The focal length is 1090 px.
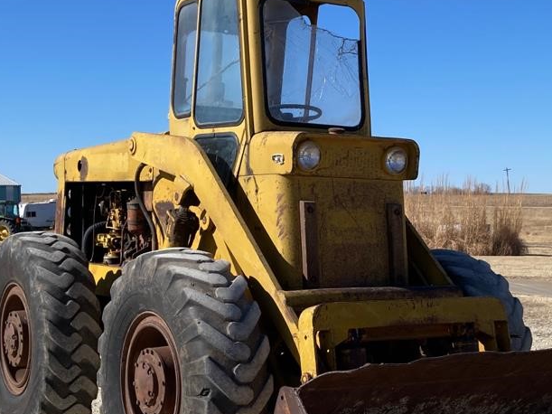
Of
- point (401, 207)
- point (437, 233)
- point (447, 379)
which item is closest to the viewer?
point (447, 379)

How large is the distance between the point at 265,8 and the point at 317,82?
1.74 feet

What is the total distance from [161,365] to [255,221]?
980mm

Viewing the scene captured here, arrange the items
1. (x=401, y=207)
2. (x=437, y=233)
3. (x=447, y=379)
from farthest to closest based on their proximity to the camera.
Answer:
(x=437, y=233)
(x=401, y=207)
(x=447, y=379)

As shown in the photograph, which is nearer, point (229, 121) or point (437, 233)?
point (229, 121)

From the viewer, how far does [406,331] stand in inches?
218

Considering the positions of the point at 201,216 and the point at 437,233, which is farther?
the point at 437,233

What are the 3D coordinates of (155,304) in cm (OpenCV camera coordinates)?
(-61, 50, 562)

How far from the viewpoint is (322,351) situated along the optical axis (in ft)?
17.0

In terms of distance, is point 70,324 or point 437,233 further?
point 437,233

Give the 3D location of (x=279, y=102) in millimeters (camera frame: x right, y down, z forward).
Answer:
(25, -595, 6393)

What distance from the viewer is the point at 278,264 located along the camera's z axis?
5.87 metres

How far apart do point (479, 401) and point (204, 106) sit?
2.71 m

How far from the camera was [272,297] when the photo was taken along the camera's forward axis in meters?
5.51

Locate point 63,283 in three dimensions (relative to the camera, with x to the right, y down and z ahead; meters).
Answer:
(-1.37, 0.50, 7.16)

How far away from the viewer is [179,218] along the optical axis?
6.53 metres

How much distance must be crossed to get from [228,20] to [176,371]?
2230 mm

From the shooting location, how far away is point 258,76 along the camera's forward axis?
6262mm

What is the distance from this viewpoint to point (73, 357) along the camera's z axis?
23.2ft

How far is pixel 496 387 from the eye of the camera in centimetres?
497

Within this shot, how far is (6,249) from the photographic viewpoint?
805 centimetres

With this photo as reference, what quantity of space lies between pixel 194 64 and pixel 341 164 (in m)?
1.40

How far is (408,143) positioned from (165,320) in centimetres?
172
